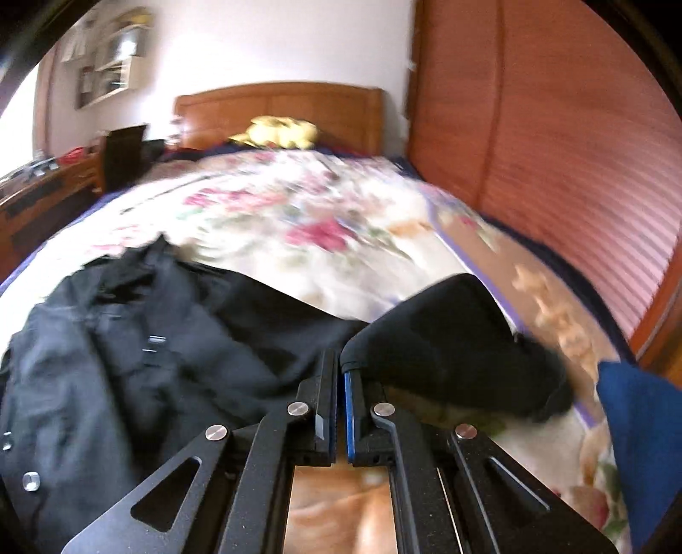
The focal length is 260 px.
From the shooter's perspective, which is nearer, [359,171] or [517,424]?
[517,424]

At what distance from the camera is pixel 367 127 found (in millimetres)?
1424

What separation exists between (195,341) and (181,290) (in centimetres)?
9.5

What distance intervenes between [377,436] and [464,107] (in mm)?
1081

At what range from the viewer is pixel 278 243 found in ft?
1.47

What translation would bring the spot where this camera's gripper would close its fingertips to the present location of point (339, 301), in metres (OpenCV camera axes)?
(0.001, -0.023, 0.192)

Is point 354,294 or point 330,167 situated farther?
point 330,167

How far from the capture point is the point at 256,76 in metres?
1.22

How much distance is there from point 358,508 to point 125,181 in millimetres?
1572

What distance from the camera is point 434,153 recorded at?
3.319ft

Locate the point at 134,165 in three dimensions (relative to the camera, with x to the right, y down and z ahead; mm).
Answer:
(-1125, -688, 1009)

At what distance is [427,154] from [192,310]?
1.21 metres

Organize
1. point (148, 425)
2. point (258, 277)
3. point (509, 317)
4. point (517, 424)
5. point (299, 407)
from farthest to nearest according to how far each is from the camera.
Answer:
point (258, 277) > point (509, 317) > point (517, 424) > point (148, 425) > point (299, 407)

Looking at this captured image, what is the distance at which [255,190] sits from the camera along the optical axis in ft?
2.59

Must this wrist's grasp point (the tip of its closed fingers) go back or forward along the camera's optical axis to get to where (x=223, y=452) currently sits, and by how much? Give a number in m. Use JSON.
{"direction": "back", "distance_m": 0.074}

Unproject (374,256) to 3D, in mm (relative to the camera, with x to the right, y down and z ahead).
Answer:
(60, -54, 423)

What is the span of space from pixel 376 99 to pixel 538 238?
1411 mm

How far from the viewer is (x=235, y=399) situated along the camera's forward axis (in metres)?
0.19

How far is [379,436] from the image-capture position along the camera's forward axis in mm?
67

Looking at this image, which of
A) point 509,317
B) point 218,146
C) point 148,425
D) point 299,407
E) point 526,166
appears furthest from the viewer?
point 218,146

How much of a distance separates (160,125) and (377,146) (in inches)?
60.83

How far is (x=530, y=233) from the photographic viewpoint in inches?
20.38

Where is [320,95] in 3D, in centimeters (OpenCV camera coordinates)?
(-10.6, -120.9, 130.3)

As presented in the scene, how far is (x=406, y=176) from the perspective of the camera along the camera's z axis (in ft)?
3.33

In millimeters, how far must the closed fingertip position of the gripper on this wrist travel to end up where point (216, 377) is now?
134

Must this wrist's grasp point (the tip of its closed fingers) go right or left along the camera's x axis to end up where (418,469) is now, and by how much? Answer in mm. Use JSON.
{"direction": "right", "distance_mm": 19}

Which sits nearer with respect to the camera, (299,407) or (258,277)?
(299,407)
